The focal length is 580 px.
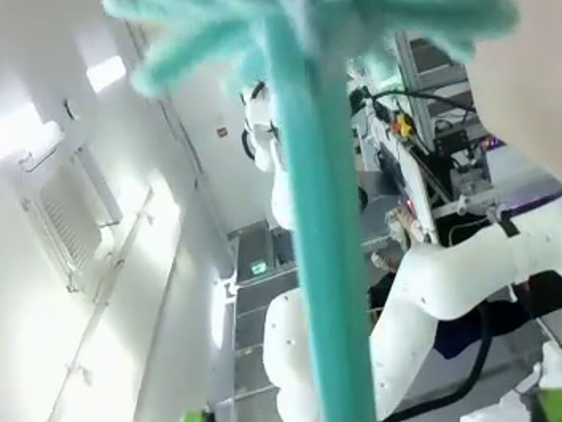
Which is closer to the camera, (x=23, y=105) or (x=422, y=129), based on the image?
(x=422, y=129)

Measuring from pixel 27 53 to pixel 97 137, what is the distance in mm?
835

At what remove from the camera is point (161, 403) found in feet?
10.845

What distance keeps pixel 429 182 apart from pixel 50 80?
2317 millimetres

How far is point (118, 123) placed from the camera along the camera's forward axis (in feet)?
13.850

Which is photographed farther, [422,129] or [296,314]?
[422,129]

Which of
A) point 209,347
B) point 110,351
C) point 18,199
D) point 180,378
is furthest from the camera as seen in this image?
point 209,347

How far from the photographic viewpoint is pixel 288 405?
39.12 inches

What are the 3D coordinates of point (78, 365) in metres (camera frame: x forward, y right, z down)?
(2.509, -0.943, 0.705)

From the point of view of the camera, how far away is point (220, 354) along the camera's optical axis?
4576 millimetres

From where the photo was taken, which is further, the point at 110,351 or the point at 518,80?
the point at 110,351

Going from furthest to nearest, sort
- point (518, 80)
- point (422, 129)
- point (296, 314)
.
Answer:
1. point (422, 129)
2. point (296, 314)
3. point (518, 80)

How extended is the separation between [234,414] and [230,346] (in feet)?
3.081

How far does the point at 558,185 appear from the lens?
7.617 feet

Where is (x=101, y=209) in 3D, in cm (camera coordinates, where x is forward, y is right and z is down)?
(338.7, -108.8, -1.9)

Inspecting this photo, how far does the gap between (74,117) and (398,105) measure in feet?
7.017

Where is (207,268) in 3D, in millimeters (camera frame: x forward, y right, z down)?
(5183, -665, 513)

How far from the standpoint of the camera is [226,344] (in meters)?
4.795

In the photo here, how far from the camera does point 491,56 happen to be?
0.876m

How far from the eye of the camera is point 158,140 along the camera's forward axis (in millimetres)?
5070

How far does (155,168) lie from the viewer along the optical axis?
186.19 inches

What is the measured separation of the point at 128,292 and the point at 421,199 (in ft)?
6.117

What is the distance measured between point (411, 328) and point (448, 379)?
9.284ft
